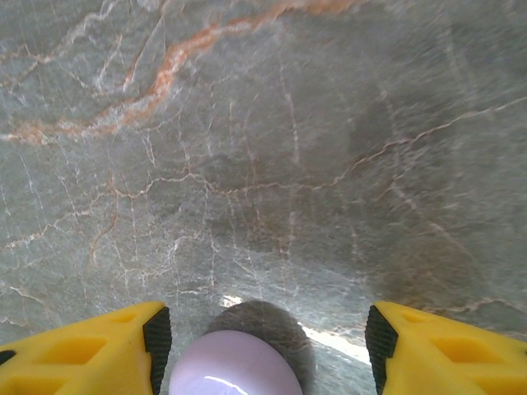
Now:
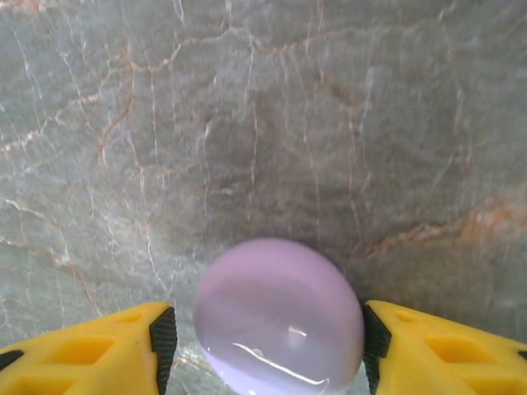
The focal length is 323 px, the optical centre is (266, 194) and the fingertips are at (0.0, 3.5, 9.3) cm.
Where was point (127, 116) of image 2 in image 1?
[113, 229]
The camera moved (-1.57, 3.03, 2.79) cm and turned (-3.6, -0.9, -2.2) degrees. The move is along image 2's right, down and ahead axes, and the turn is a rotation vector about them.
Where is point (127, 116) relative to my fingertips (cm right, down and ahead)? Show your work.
In image 1: (113, 229)
Lens distortion: small
Without the rotation = (113, 229) rotated by (3.6, 0.9, 2.2) degrees = (119, 203)
Disparity in y = 203 - 116 = 87 px
Pixels from centre = 203 - 194 = 9 px
Depth = (focal length · move down - pixels from centre · move ahead) / disparity = (323 · 3.03 - 9 · 2.79) / 87 = (978.69 - 25.11) / 87 = 953.58 / 87 = 11.0 cm
Right of the camera = (x - centre x) · depth / focal length = (127 - 266) · 11.0 / 323 = -4.7 cm
Down from the camera = (y - centre y) · depth / focal length = (116 - 194) · 11.0 / 323 = -2.7 cm
From the fingertips = (right, down, depth) - fingertips = (-4.7, -2.7, 11.0) - (0.0, 3.5, 9.3) = (-4.7, -6.2, 1.7) cm
Between the fingers? no
